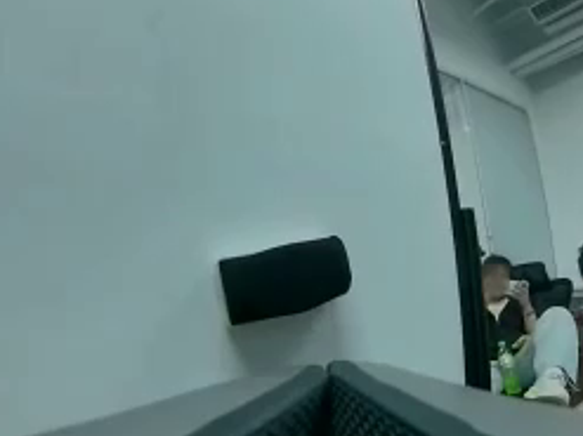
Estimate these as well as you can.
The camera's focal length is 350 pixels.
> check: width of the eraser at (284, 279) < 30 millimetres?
nope
